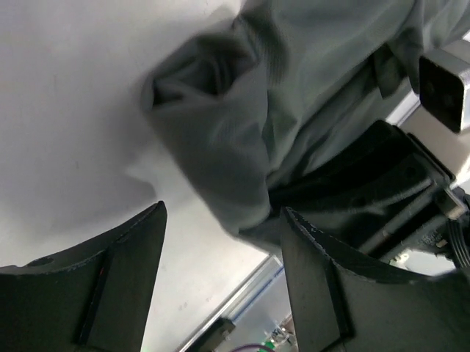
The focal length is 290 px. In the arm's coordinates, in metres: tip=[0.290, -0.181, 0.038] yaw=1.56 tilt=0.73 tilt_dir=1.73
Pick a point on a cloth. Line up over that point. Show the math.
Cloth: pixel (257, 102)
Where the gripper would land: (210, 200)
Gap right in the image ≈ 0.022 m
Gap up in the image ≈ 0.054 m
Image right, in the arm's axes = (cos(yaw), sin(yaw)) = (cos(1.56), sin(1.56)) = (0.011, 1.000)
Image up, in the arm's axes = (-sin(yaw), cos(yaw)) = (-1.000, 0.011)
Move = gap right * image right + gap up * image up = 0.022 * (0.011, 1.000) + 0.054 * (-1.000, 0.011) = (-0.054, 0.023) m
Goal = tip + move = (0.290, -0.181) + (-0.054, 0.023) = (0.236, -0.158) m
Length of the move = sqrt((-0.054)^2 + 0.023^2) = 0.059 m
Lined up already (within 0.02 m)? 0.059 >= 0.02, so no
